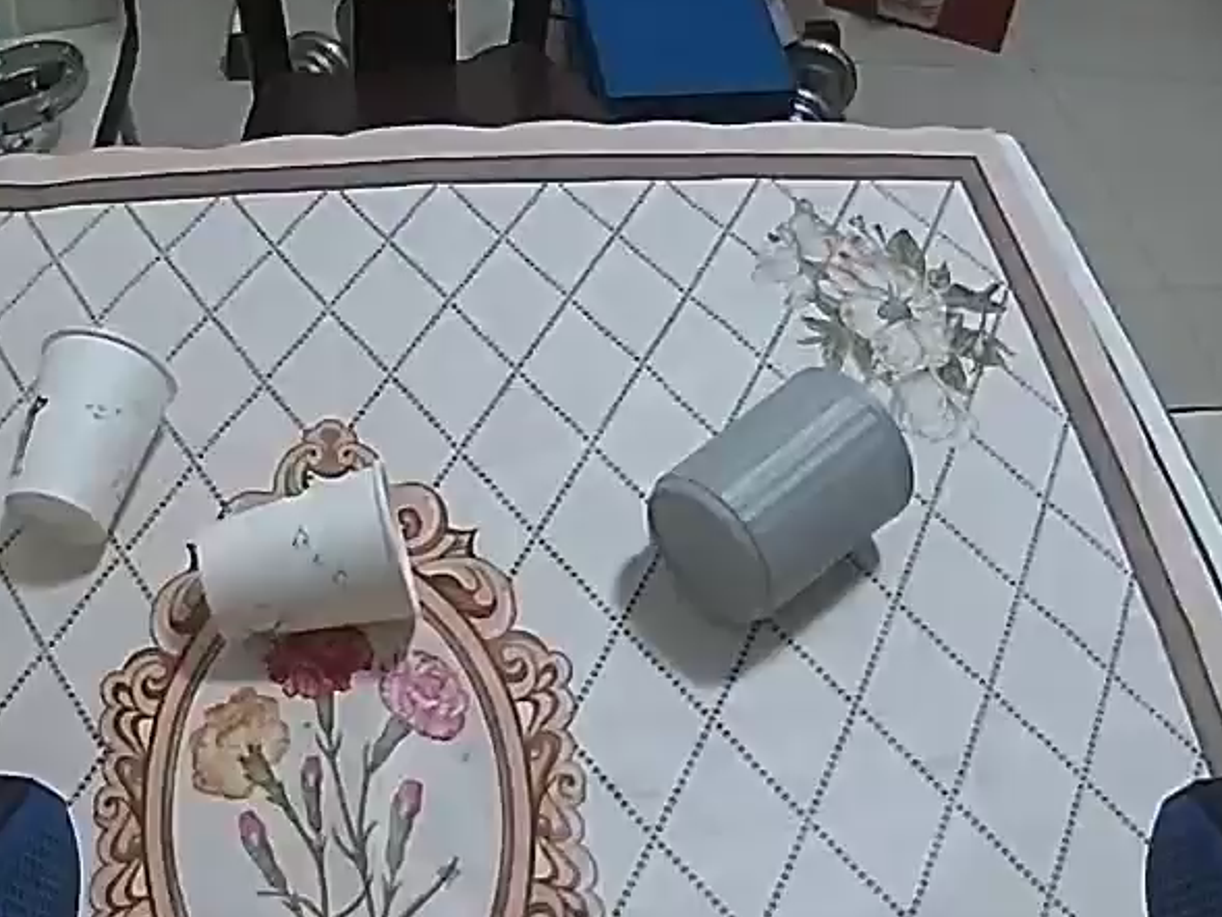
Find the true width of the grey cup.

7.9 cm

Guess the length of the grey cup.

12.3 cm

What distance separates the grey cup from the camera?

54.5 cm

